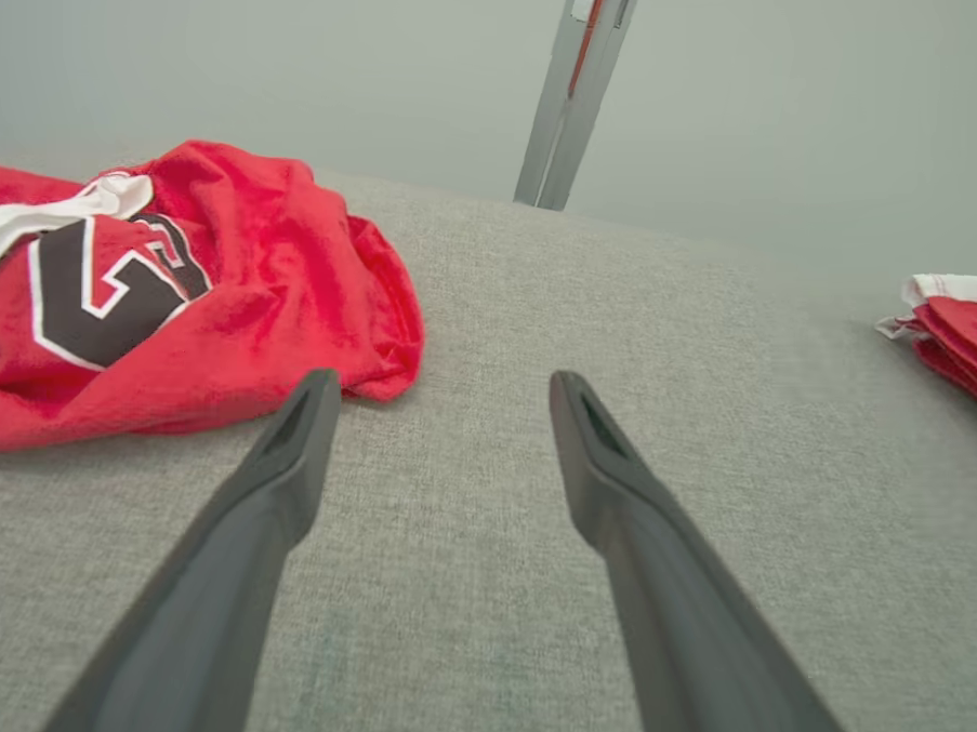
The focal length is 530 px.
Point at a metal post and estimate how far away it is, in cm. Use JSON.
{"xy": [567, 106], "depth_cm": 66.1}
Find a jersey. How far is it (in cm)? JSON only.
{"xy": [222, 298], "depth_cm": 19.0}
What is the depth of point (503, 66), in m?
0.636
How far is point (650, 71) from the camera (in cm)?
63.0
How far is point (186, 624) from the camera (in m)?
0.061
